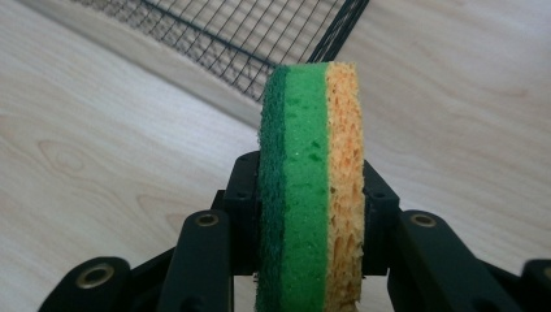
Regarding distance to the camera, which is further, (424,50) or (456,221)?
(424,50)

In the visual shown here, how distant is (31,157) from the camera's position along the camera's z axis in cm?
22.8

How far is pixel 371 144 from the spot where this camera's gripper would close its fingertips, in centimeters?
12.7

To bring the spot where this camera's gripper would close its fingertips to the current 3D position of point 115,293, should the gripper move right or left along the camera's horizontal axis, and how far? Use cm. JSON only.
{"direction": "left", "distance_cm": 3.8}

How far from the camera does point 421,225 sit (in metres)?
0.07

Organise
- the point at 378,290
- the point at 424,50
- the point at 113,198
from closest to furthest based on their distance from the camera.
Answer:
the point at 378,290, the point at 113,198, the point at 424,50

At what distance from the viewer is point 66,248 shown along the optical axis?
0.689ft

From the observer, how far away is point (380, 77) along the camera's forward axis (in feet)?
0.77

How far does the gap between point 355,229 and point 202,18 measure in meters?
0.25

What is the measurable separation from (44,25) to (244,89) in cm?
19.6

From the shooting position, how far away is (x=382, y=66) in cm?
23.6

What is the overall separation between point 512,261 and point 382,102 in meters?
0.14

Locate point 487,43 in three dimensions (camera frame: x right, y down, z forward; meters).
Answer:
(0.182, -0.096, 0.239)

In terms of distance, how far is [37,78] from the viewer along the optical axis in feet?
0.80

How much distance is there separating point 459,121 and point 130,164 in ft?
0.86

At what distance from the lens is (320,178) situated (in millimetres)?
68

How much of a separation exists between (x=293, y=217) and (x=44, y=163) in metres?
0.25

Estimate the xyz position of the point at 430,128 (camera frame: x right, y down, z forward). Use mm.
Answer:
(123, -22, 221)

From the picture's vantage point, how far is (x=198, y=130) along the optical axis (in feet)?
0.75

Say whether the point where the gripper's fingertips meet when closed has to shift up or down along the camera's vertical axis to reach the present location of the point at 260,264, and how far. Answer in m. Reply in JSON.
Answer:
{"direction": "down", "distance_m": 0.023}

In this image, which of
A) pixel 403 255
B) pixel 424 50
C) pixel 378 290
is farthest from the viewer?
pixel 424 50

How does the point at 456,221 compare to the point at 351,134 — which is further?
the point at 456,221

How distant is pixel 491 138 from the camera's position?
8.58 inches

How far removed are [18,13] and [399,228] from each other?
359mm

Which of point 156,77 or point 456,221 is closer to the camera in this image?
point 456,221

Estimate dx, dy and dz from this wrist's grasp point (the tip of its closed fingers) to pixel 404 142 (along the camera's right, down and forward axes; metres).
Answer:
(0.092, -0.017, 0.107)

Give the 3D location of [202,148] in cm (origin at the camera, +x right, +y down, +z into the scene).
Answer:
(-5.8, -0.5, 22.4)
